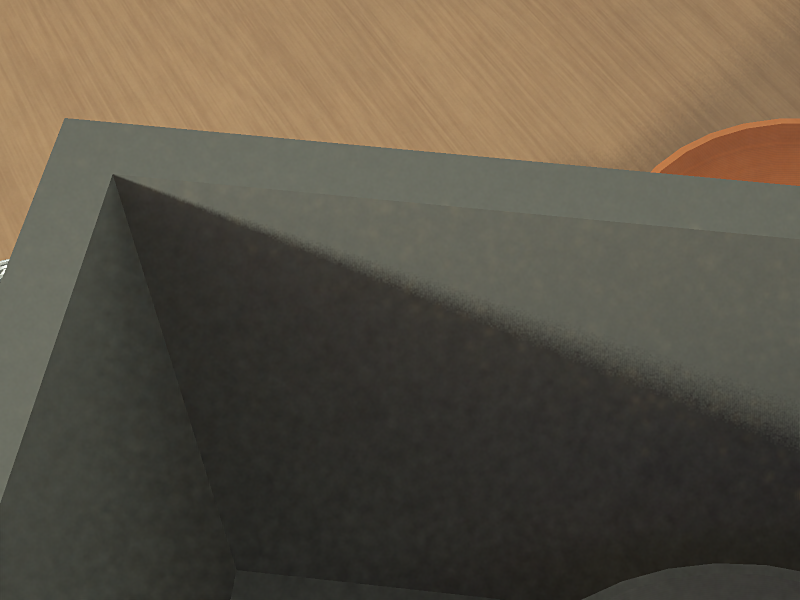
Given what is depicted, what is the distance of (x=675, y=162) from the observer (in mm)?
441

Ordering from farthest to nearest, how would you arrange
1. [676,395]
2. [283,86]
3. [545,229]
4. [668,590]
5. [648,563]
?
1. [283,86]
2. [648,563]
3. [668,590]
4. [676,395]
5. [545,229]

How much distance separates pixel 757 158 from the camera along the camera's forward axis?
18.07 inches

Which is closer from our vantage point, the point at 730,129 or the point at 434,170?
the point at 434,170

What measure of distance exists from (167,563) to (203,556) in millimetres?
46

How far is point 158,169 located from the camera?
202 mm

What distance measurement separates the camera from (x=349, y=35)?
0.54m

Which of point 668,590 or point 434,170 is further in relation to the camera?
point 668,590

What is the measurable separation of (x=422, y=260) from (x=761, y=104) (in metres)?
0.36

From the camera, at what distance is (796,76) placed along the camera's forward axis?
1.748 feet

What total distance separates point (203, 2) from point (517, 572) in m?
0.35

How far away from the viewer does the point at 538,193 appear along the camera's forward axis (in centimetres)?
20.0

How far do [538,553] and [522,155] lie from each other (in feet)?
0.73

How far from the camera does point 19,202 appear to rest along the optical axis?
1.566ft

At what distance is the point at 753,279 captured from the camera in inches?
8.14

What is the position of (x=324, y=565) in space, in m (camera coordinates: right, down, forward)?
(-0.026, 0.092, 0.367)

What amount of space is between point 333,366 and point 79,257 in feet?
0.26

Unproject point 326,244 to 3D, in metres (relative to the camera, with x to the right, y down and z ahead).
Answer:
(-0.015, -0.011, 0.212)

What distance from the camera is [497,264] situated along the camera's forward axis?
21.1 cm

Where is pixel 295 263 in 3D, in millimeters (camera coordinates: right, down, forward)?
(-22, -8, 219)

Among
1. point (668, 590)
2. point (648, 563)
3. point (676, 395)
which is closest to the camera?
point (676, 395)

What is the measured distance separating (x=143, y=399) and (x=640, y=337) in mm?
111
